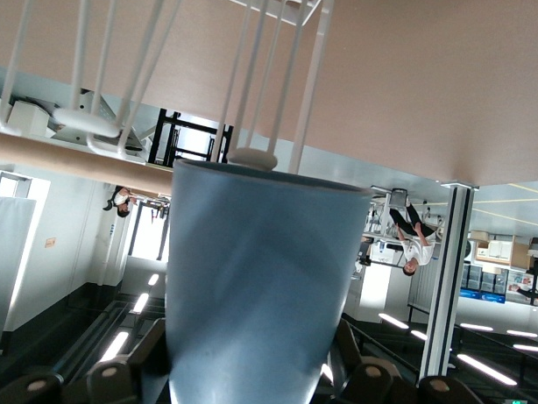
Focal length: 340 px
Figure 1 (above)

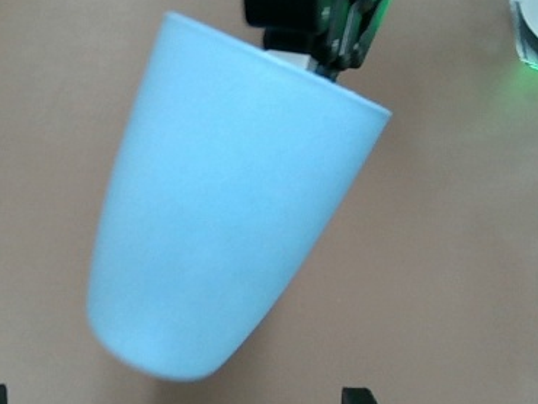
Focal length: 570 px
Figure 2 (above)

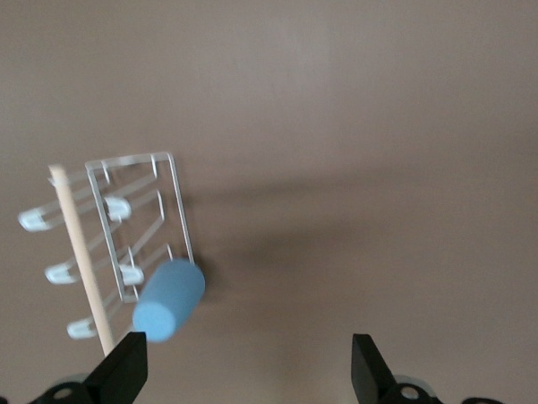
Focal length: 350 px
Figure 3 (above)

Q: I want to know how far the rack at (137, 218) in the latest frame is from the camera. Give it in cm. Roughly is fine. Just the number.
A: 54
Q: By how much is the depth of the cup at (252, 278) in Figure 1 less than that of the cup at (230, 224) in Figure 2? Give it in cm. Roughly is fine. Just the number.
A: 12
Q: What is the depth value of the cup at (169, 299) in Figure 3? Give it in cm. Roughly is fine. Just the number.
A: 43
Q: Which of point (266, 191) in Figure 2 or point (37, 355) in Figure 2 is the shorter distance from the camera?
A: point (266, 191) in Figure 2
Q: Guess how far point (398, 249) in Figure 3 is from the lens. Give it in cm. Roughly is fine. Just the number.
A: 53
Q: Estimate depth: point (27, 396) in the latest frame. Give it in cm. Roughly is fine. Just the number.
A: 65
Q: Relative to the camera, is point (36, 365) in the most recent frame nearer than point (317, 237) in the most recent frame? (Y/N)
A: N
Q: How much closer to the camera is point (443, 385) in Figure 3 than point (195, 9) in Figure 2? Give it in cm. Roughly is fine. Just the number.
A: 13
